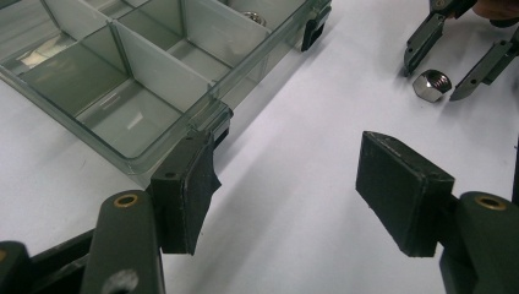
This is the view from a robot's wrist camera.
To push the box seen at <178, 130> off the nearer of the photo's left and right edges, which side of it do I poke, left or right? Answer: Right.
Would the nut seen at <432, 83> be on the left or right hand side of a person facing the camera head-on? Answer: Left.
